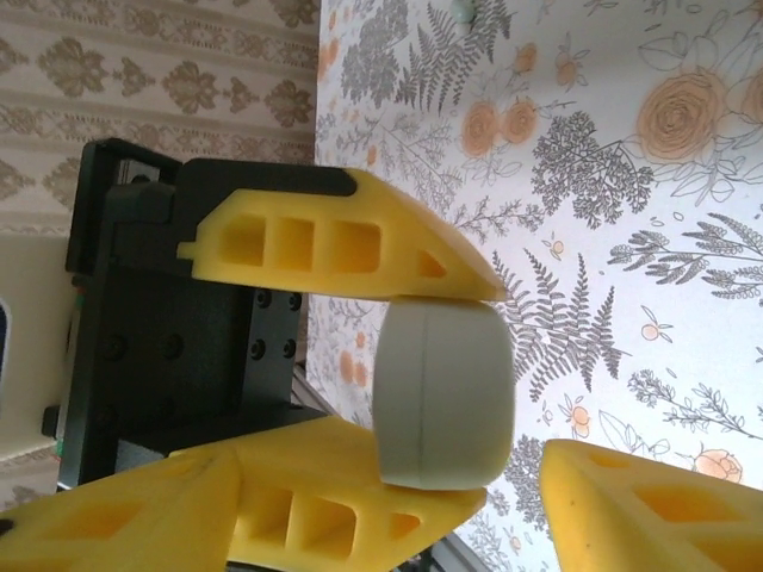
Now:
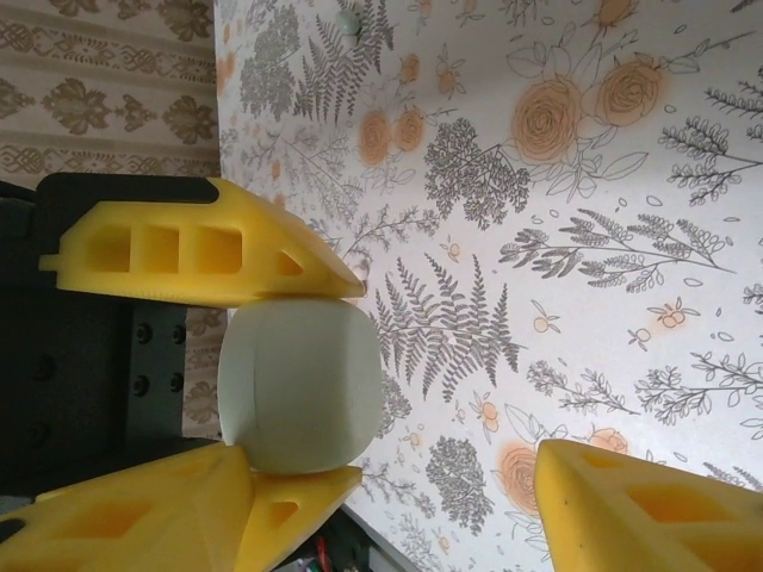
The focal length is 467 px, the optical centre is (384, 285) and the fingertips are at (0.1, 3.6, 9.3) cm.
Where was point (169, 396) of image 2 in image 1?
[282, 361]
